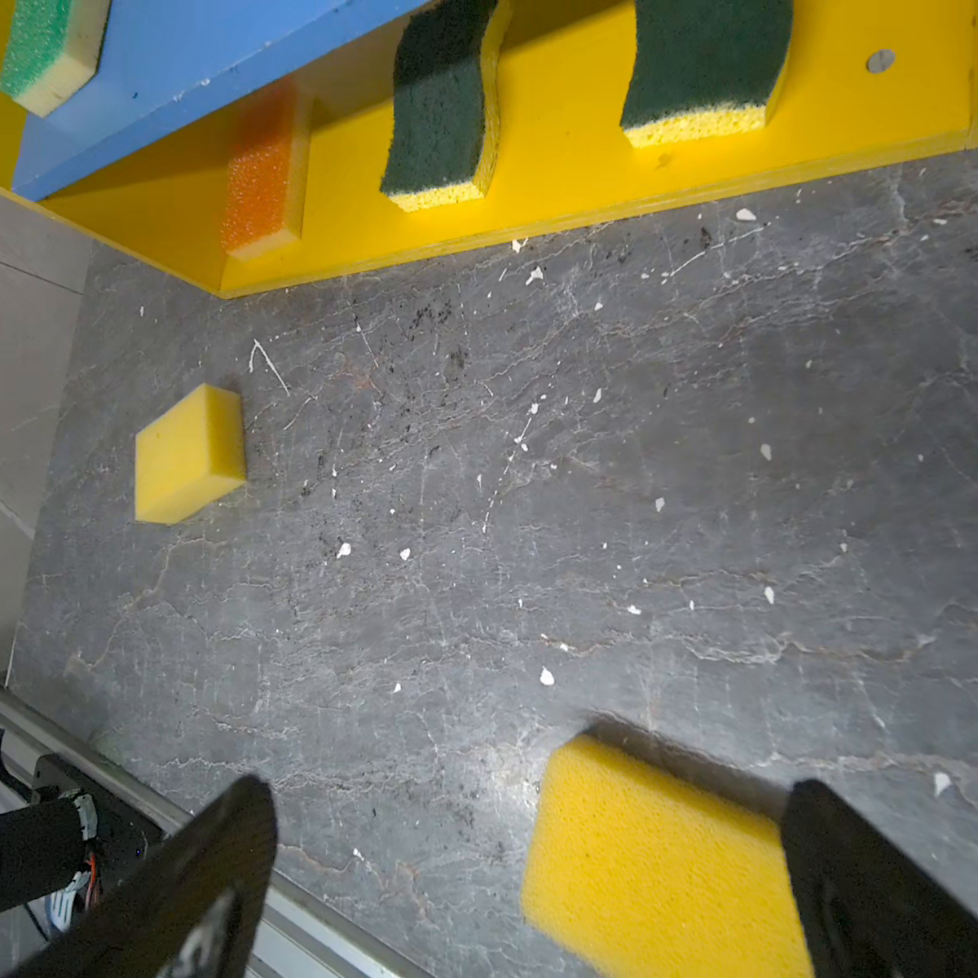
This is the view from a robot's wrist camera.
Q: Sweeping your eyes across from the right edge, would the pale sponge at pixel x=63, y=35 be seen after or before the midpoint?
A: After
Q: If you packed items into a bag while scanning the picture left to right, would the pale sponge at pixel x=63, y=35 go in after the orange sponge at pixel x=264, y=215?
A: No
